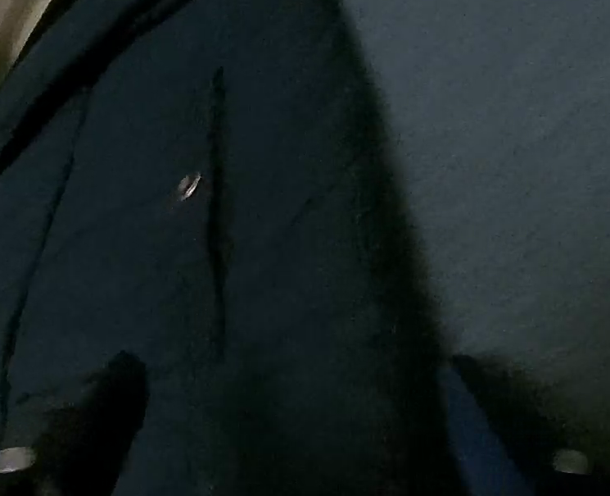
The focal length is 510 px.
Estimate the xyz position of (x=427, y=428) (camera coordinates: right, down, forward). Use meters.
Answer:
(0.032, 0.046, 0.122)

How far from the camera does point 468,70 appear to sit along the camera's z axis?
0.549ft

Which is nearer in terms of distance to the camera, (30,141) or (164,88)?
(164,88)

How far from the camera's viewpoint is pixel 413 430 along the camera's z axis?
0.397 ft

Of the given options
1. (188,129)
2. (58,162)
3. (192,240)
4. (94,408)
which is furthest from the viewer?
(58,162)

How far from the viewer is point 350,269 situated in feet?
0.51

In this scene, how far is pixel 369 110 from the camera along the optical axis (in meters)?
0.19

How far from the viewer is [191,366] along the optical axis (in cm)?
17.3

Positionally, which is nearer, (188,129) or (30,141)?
(188,129)

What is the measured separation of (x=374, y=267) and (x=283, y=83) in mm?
107

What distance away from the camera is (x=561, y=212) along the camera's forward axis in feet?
0.43

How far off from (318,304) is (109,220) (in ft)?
0.50

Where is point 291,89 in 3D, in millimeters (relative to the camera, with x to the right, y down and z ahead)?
(-6, -68, 212)

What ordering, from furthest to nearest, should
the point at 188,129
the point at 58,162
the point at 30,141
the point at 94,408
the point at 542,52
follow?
the point at 30,141, the point at 58,162, the point at 188,129, the point at 542,52, the point at 94,408

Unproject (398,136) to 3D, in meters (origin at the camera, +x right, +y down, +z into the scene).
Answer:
(0.033, -0.039, 0.175)

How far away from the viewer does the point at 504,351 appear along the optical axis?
4.97 inches

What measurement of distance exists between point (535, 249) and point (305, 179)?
0.287 feet

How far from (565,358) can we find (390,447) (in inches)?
1.96

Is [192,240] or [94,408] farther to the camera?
[192,240]

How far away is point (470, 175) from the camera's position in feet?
0.50

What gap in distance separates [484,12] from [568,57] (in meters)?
0.04

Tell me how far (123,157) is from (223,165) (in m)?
0.10

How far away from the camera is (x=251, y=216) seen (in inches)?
7.63
